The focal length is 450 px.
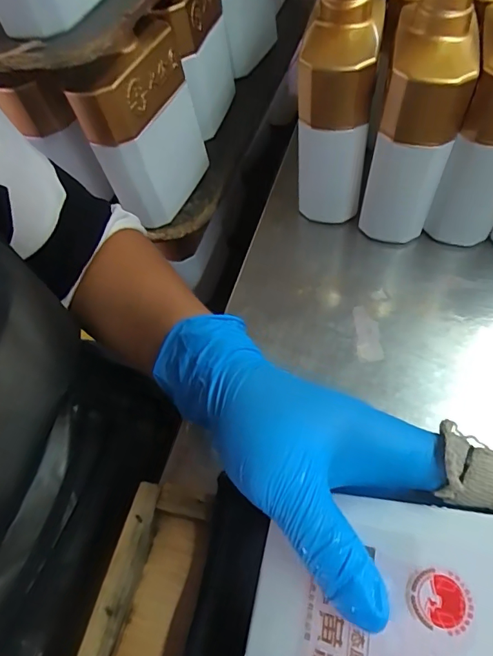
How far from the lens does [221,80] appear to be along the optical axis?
54.4 cm

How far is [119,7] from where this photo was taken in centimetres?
30.1

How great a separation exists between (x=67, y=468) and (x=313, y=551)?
0.716ft

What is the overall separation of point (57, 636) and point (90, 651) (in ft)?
0.265

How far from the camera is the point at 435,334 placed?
0.334m

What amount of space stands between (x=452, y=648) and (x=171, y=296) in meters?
0.221

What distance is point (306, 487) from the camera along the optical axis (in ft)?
0.534

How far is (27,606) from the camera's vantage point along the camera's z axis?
277 millimetres

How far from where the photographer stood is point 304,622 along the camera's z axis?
162 mm

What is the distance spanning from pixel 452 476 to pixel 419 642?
2.10 inches

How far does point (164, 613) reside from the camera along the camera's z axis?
0.771ft

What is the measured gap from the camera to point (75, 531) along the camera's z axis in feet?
0.977

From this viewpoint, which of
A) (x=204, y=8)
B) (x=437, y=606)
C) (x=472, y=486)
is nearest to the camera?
(x=437, y=606)

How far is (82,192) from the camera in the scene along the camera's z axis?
344 mm

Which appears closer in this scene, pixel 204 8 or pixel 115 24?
pixel 115 24

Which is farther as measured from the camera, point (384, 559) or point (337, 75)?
point (337, 75)

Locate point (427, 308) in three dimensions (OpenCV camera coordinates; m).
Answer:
(0.138, -0.015, 0.342)

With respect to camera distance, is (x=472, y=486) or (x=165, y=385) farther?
(x=165, y=385)

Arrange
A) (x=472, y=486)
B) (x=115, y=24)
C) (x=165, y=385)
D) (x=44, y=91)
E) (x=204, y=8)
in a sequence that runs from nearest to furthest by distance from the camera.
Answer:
(x=472, y=486) < (x=165, y=385) < (x=115, y=24) < (x=44, y=91) < (x=204, y=8)

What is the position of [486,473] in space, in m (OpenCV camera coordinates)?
(0.088, 0.053, 0.164)

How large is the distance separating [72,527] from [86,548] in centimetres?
1.7

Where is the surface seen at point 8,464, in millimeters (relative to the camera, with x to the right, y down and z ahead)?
(-119, 69, 225)

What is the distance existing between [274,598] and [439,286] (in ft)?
0.876
